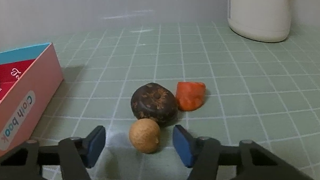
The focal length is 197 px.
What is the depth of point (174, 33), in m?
0.354
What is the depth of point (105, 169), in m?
0.147
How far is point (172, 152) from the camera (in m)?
0.152
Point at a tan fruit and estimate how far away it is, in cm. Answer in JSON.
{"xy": [144, 135], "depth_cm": 14.4}
